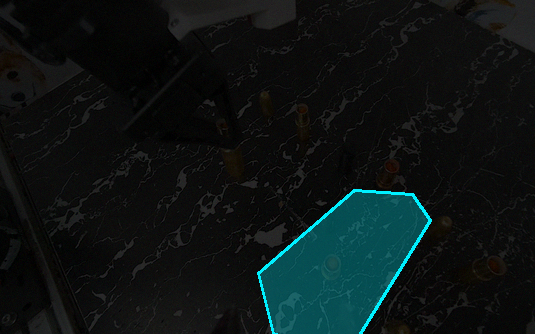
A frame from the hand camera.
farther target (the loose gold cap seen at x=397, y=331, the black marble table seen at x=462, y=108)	the black marble table
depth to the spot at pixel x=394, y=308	0.284 meters
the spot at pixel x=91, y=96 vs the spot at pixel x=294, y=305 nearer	the spot at pixel x=294, y=305
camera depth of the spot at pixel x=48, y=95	0.517 meters
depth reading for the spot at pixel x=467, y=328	0.265 meters
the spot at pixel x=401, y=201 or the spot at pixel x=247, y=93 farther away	the spot at pixel x=247, y=93
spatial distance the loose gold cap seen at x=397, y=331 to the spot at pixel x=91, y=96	0.553 meters
